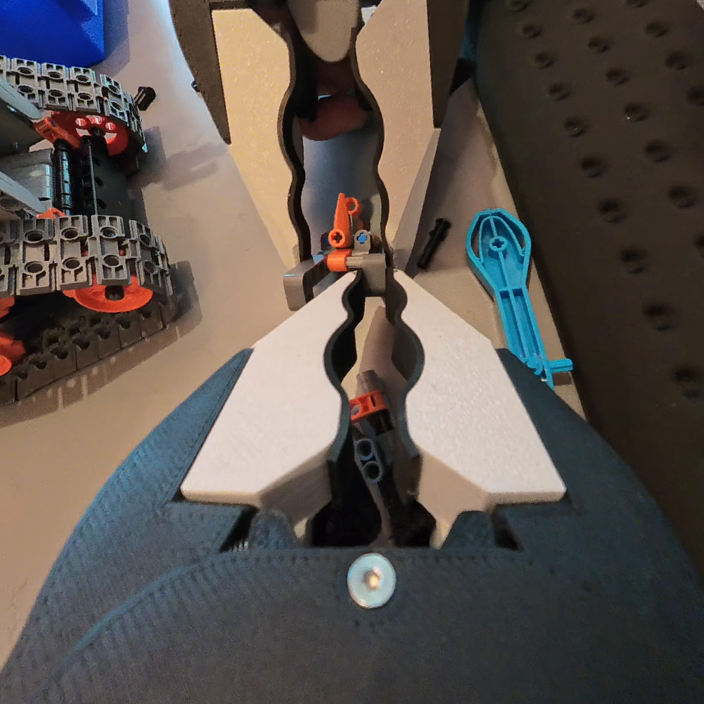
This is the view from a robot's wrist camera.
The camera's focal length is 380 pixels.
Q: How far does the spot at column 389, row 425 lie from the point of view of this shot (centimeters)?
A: 14
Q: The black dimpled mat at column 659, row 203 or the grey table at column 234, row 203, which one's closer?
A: black dimpled mat
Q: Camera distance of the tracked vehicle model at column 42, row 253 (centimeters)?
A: 16
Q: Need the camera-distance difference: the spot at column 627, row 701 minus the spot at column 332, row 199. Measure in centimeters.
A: -15
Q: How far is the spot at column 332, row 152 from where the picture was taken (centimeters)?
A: 20
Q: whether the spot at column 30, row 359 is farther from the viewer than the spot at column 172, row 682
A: Yes
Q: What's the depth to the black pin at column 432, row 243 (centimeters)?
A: 17
